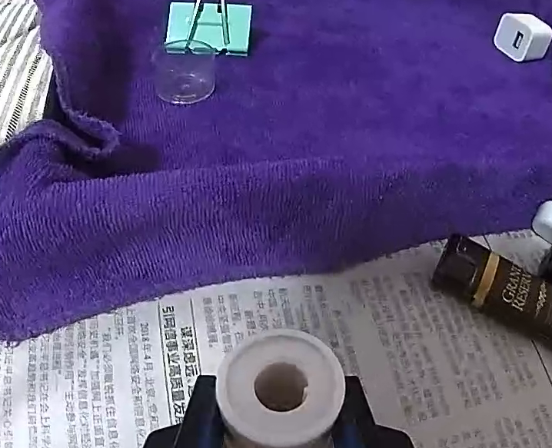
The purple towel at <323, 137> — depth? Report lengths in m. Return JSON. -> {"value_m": 0.191}
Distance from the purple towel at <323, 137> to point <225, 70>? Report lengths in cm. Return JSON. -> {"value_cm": 6.3}
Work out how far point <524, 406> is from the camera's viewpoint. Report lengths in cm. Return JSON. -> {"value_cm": 12.8}
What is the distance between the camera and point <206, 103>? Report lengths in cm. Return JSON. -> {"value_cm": 19.8}
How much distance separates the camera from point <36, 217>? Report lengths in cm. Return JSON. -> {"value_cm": 11.3}
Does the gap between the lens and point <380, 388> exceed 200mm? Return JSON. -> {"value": false}
